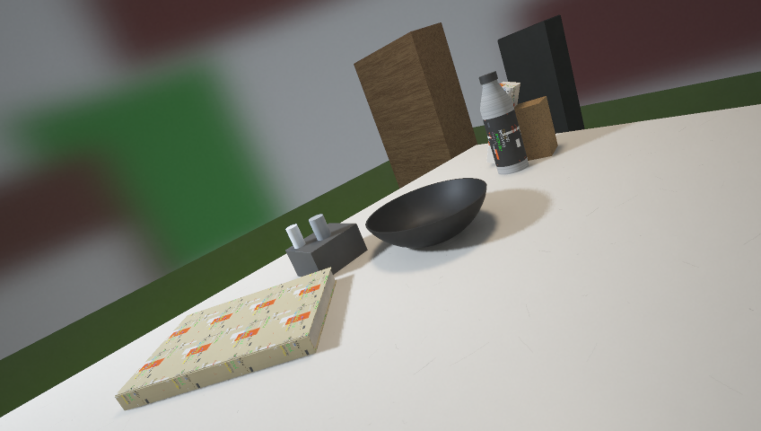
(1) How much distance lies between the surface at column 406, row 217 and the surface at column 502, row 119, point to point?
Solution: approximately 23.9 cm
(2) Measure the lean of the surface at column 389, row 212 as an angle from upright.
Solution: approximately 31 deg
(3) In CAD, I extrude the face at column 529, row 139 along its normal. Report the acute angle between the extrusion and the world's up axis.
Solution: approximately 90 deg
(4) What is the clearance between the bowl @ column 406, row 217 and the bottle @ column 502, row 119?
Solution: approximately 13.2 cm
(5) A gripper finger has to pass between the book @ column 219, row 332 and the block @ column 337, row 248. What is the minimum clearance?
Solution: approximately 0.8 cm
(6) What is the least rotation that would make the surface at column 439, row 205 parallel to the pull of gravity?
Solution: approximately 47 deg
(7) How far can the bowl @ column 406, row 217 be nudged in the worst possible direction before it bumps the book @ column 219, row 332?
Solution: approximately 7.1 cm
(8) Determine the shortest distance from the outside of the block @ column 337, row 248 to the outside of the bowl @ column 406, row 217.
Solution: approximately 1.9 cm
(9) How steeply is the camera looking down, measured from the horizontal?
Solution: approximately 16 deg
